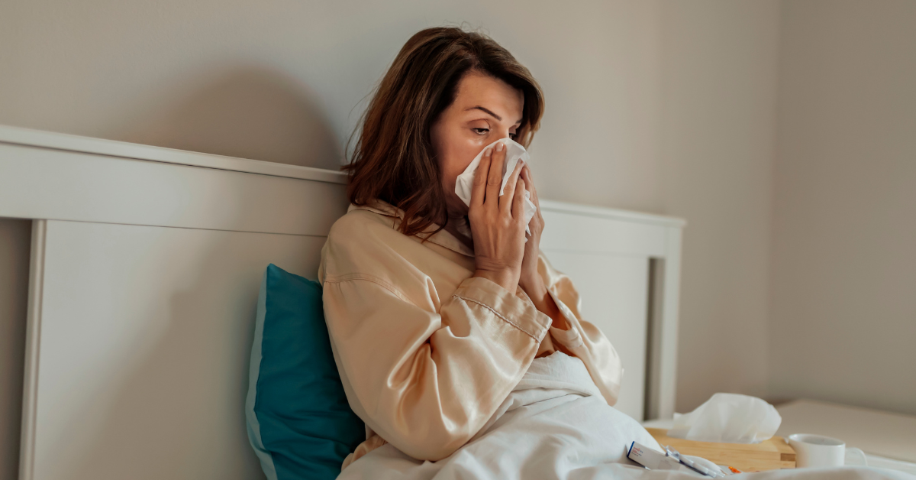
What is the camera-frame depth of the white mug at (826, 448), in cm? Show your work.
Edge pixels: (785, 439), (866, 464)
Actual size across the view: about 15.3 cm
Size in the image = sqrt((866 - 785)^2 + (464 - 439)^2) = 85 px
Focal length: about 610 px
Distance = focal length * actual size / size in the image = 610 * 15.3 / 85 = 109.8 cm
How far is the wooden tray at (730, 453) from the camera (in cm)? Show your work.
Edge pixels: (656, 441), (794, 450)
Actual size across the view: about 26.3 cm
Size in the image = sqrt((794 - 656)^2 + (450 - 441)^2) = 138 px
Distance = focal length * actual size / size in the image = 610 * 26.3 / 138 = 116.3 cm
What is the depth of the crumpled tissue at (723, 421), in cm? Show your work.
Edge pixels: (674, 414), (780, 421)
Actual size across the view: about 23.3 cm
Size in the image = sqrt((780 - 674)^2 + (421 - 414)^2) = 106 px
Distance = focal length * actual size / size in the image = 610 * 23.3 / 106 = 134.1 cm
